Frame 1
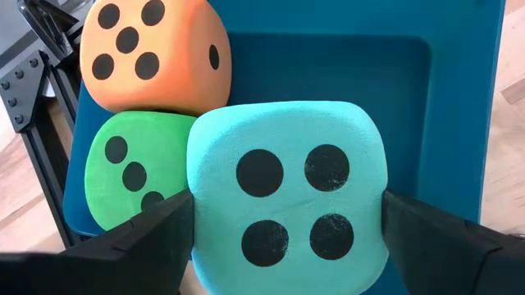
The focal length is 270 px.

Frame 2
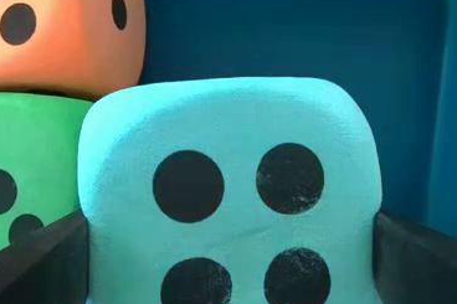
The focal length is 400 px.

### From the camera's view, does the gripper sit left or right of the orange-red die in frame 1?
right

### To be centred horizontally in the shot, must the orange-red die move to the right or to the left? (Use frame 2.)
right

